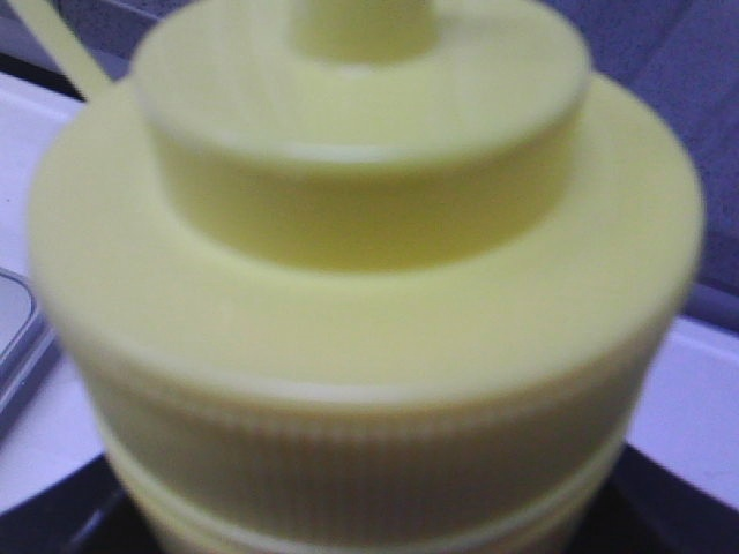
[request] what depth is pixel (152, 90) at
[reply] 66 mm
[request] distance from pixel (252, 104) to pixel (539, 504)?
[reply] 58 mm
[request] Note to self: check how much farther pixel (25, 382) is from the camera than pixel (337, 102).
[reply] 244 mm
